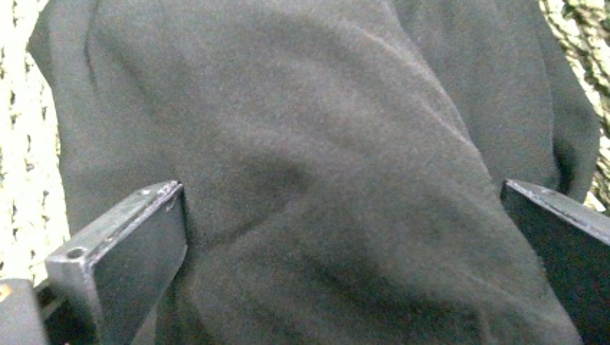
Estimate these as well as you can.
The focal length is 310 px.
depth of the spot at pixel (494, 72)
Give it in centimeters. 9.8 cm
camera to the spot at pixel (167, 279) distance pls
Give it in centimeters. 8.0 cm
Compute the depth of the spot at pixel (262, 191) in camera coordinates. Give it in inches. 3.2 in
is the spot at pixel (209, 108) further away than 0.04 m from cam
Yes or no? yes
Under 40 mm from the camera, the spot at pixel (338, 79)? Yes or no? no
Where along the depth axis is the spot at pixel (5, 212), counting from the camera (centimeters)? 13.4 cm
